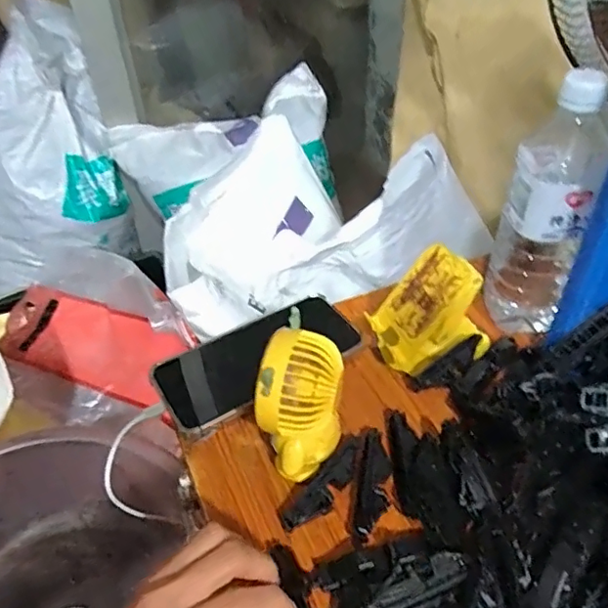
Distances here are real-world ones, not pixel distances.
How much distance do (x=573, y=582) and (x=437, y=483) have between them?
9.0 cm

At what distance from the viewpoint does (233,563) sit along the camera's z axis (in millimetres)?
288

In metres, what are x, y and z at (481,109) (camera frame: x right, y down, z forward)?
(0.308, -0.336, 0.957)

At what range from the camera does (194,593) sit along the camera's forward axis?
27.7cm

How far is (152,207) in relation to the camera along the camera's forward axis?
40.64 inches

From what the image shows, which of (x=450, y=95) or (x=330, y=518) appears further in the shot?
(x=450, y=95)

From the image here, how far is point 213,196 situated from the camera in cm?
80.8

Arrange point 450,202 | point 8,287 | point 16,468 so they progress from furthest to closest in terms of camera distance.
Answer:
point 8,287 → point 450,202 → point 16,468

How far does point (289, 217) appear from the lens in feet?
2.860

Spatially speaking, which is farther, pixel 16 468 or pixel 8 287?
pixel 8 287

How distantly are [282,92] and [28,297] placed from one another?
0.592 m

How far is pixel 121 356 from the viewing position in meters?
0.827

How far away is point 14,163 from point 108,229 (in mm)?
190

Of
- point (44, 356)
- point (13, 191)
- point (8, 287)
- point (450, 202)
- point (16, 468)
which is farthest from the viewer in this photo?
point (8, 287)

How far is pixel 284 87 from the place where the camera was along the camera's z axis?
1.068 metres

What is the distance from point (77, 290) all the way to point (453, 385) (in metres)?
0.680

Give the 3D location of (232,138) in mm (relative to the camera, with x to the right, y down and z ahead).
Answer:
(-135, -312, 1050)

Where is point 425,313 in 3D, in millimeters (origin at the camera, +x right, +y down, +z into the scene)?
(96, 7, 436)

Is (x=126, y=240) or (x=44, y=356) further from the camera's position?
(x=126, y=240)

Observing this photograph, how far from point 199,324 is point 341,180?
1.330 m

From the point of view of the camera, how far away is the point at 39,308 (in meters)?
0.925

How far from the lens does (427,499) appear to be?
1.143 feet

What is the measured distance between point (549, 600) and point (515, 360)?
0.194 metres
